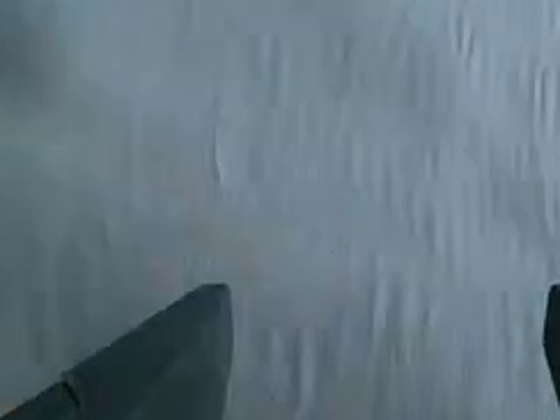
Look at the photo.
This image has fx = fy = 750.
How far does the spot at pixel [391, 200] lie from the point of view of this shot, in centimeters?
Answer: That's 19 centimeters.
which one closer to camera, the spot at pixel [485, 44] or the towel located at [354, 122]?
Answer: The towel located at [354, 122] is nearer the lens.
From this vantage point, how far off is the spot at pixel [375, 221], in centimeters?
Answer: Its depth is about 19 centimeters.
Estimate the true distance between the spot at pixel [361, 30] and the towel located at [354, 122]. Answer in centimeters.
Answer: Approximately 3 centimeters.
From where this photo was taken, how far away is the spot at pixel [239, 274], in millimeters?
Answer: Somewhere near 166 millimeters.
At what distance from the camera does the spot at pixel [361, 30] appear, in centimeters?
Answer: Estimated at 21 centimeters.
